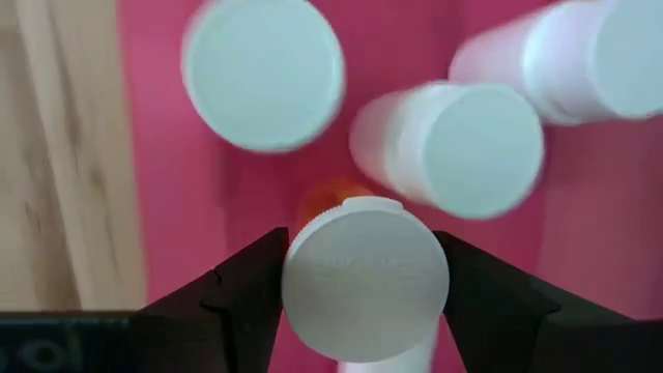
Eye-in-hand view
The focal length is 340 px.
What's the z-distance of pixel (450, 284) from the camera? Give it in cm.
8.9 cm.

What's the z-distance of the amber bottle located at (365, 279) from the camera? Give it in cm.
8.3 cm.

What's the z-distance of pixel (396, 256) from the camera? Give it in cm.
8.3 cm.

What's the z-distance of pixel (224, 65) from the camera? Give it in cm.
7.5 cm.

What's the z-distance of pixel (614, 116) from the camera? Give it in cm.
9.4 cm.

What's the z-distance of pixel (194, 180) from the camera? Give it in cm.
14.6 cm.

